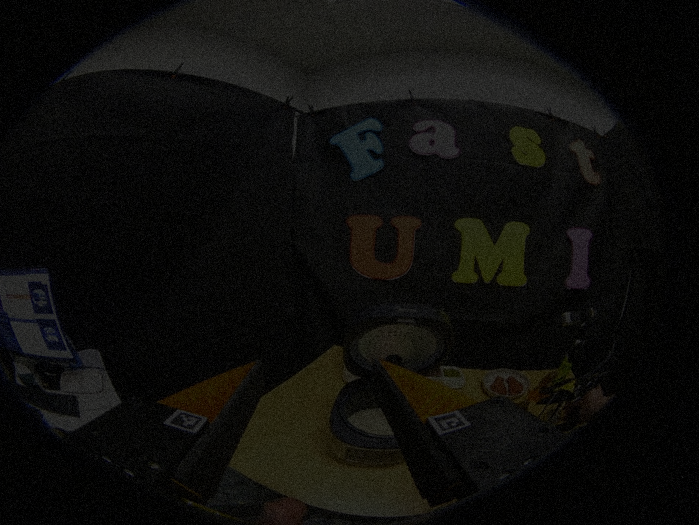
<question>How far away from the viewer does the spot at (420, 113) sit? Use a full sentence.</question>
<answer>The camera is separated from the spot at (420, 113) by 0.845 metres.</answer>
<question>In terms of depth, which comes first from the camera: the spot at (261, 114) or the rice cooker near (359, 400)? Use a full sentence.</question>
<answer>The nearer to the camera, of the spot at (261, 114) and the rice cooker near (359, 400), is the rice cooker near (359, 400).</answer>
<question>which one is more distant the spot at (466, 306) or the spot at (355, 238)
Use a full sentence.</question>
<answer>Of the spot at (466, 306) and the spot at (355, 238), the more remote from the camera is the spot at (355, 238).</answer>
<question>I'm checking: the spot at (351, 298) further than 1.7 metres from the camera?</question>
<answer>No</answer>
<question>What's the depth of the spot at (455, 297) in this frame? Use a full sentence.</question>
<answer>From the viewpoint of this photo, the spot at (455, 297) is 0.842 metres away.</answer>
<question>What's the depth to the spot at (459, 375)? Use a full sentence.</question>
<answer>Relative to the camera, the spot at (459, 375) sits at a depth of 0.631 metres.</answer>
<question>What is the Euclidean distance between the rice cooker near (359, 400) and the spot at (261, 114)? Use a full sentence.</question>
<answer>Between the rice cooker near (359, 400) and the spot at (261, 114), the distance is 1.252 metres.</answer>
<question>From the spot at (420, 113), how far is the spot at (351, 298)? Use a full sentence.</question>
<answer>The Euclidean distance from the spot at (420, 113) to the spot at (351, 298) measures 1.028 metres.</answer>
